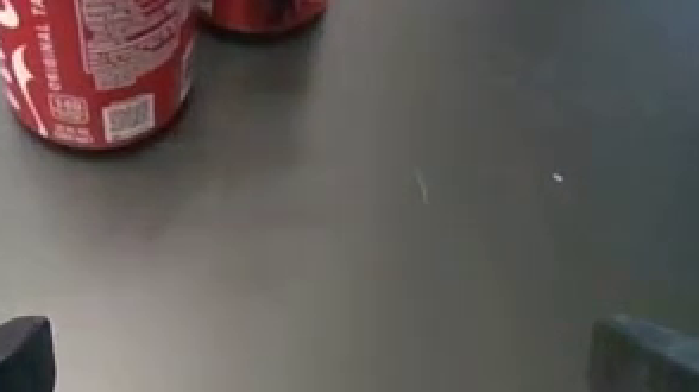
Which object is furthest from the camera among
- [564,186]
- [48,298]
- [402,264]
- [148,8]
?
[564,186]

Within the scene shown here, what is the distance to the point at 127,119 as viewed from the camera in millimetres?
237

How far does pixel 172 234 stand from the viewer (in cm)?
24.4

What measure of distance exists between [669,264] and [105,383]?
193 mm

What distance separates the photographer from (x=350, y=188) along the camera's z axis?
0.875ft

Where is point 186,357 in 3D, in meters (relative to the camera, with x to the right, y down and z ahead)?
(-0.049, 0.049, 0.227)

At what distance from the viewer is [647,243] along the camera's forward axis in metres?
0.28

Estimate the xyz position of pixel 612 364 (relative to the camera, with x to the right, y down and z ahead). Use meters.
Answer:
(0.034, 0.022, 0.105)

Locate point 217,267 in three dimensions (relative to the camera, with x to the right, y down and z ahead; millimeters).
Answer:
(-43, 23, 243)

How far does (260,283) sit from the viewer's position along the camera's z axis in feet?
0.80

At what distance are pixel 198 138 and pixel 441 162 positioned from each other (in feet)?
0.28

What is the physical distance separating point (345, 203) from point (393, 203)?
1.7 centimetres

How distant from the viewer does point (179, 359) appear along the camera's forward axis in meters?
0.23

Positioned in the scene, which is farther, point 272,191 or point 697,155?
point 697,155

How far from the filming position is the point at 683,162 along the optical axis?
30.1cm

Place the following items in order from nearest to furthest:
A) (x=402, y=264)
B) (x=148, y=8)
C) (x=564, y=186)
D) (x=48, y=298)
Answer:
(x=148, y=8)
(x=48, y=298)
(x=402, y=264)
(x=564, y=186)

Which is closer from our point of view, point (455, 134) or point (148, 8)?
point (148, 8)

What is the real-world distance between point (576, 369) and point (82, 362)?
6.08 inches

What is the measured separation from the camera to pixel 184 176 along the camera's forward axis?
0.836 ft

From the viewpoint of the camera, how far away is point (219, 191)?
0.26m

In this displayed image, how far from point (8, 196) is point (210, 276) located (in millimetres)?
71

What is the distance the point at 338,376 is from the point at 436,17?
0.15 m

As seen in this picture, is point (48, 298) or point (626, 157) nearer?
point (48, 298)
